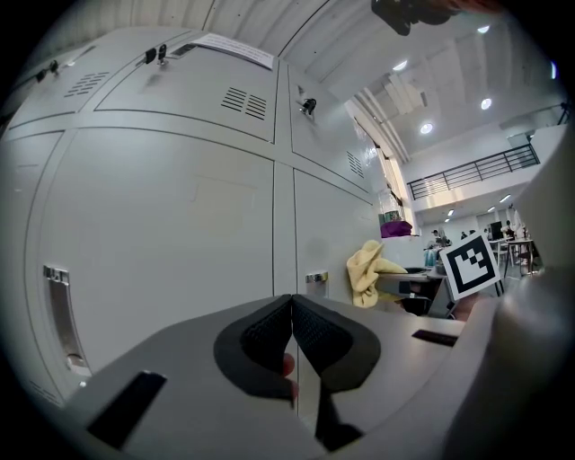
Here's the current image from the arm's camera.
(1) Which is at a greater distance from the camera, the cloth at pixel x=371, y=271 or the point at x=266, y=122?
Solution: cloth at pixel x=371, y=271
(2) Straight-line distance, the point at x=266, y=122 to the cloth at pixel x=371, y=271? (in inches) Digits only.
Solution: 11.3
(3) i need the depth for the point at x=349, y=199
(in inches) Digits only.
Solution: 10.2
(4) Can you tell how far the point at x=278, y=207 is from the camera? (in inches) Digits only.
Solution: 6.2
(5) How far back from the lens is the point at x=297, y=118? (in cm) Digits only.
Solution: 21.7
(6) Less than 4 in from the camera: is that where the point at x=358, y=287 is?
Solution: nope
